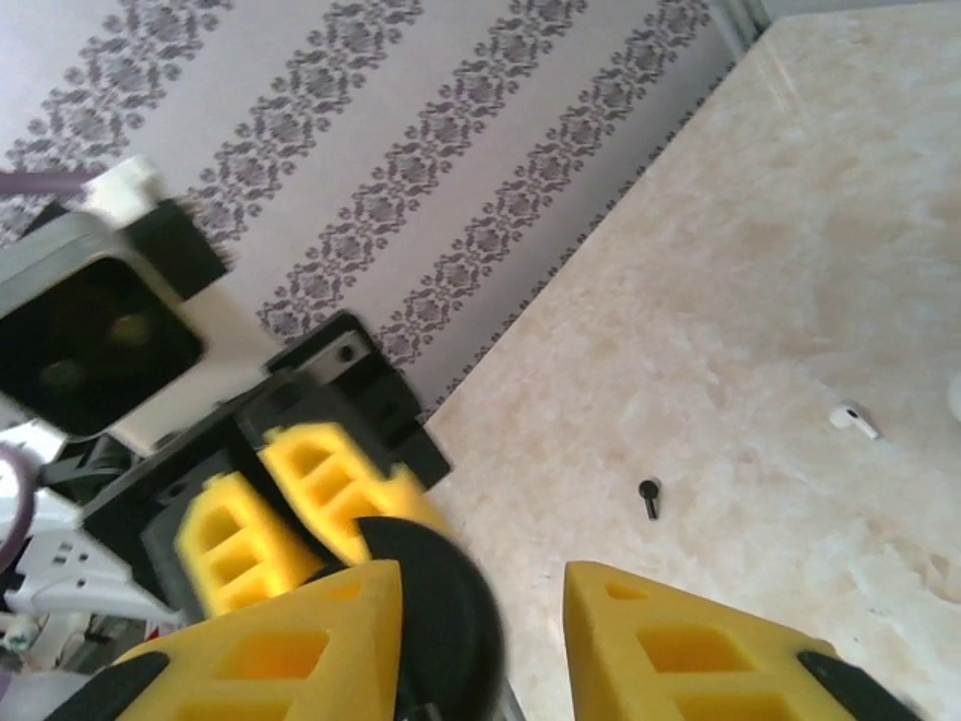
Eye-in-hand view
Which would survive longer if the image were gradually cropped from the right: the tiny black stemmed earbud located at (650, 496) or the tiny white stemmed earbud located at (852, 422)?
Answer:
the tiny black stemmed earbud
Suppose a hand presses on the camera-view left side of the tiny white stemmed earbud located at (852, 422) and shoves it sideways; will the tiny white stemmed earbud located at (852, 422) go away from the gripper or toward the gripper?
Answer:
away from the gripper
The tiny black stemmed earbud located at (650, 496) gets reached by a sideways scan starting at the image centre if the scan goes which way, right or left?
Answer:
right
